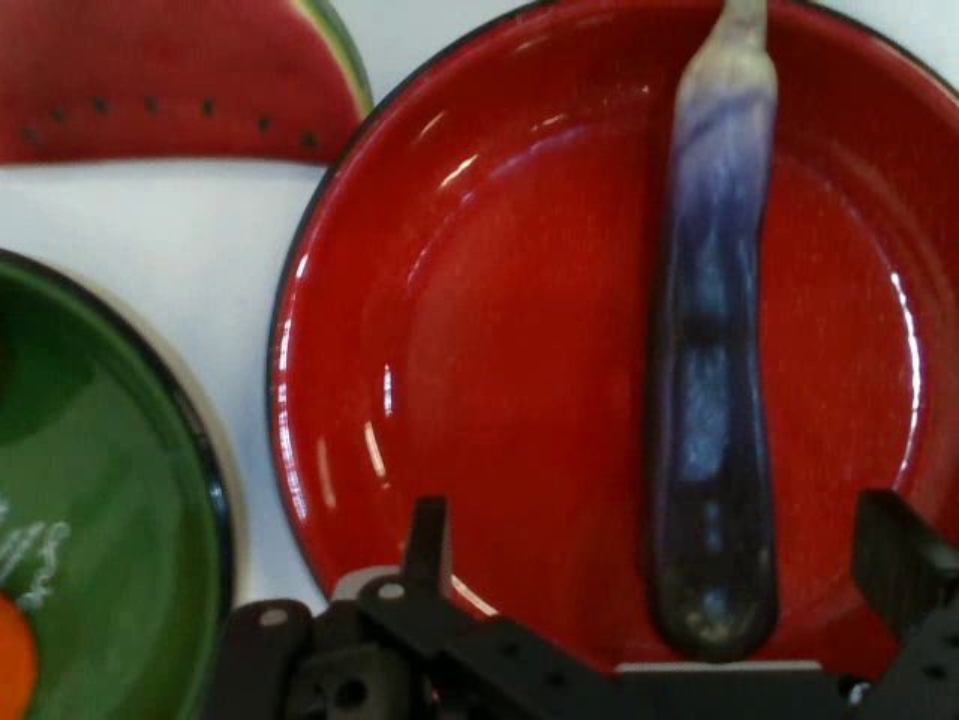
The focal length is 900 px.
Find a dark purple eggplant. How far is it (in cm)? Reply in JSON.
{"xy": [708, 407], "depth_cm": 28.2}
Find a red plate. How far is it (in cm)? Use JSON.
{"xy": [495, 332], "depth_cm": 31.6}
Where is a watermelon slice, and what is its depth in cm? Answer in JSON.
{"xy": [167, 77], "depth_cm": 31.6}
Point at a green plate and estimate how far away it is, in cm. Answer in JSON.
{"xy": [128, 497], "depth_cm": 32.9}
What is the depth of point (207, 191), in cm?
32.9
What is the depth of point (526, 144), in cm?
31.2
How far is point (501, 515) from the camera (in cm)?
31.6
